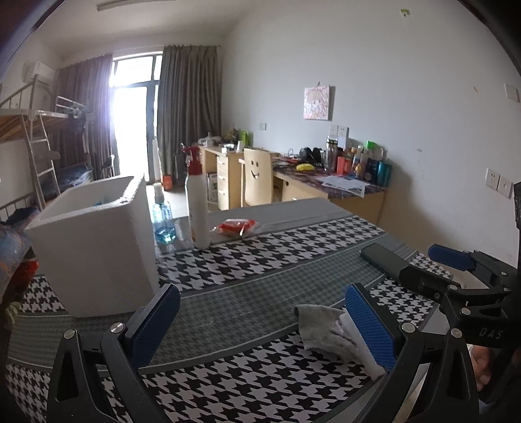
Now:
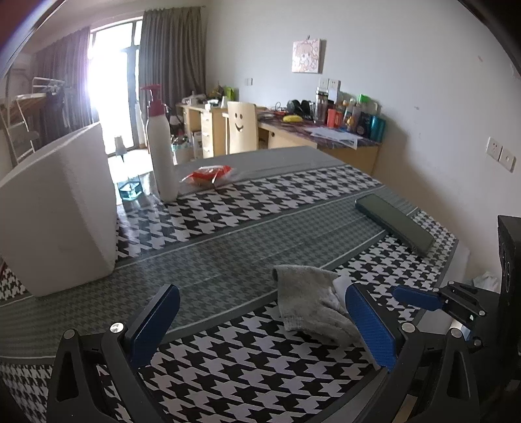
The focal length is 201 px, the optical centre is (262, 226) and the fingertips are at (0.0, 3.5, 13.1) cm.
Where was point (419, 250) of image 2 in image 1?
[414, 289]
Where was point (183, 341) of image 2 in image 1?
[225, 360]
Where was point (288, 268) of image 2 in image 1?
[306, 306]
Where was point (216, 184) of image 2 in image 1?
[243, 236]
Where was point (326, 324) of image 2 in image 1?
[334, 345]
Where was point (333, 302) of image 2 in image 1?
[339, 331]
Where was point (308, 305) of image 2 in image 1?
[321, 332]
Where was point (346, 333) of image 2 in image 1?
[348, 351]
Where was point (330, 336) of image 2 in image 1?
[337, 353]
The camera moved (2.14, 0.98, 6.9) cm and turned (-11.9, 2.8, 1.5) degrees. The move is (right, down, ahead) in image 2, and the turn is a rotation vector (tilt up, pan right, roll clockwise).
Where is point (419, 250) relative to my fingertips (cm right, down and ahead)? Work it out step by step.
Same point in image 1: (414, 289)
Lens distortion: too large to triangulate
Depth ≈ 24.1 cm
Right of the camera ≈ 24.6 cm
Down from the camera ≈ 3.7 cm
From the fingertips = (right, down, depth) − fingertips = (24.6, 3.7, 24.1) − (0.0, 3.5, 13.1) = (24.6, 0.2, 11.0) cm
Would closing now pinch that exact spot? no
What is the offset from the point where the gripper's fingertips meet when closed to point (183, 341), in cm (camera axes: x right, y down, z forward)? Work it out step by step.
Same point in image 1: (225, 360)
Lens distortion: too large to triangulate
Depth ≈ 14.8 cm
Right of the camera ≈ -7.0 cm
Down from the camera ≈ 10.3 cm
From the fingertips = (right, down, depth) − fingertips = (-7.0, 10.3, 14.8) − (0.0, 3.5, 13.1) = (-7.0, 6.8, 1.7) cm
Would closing now pinch that exact spot? no
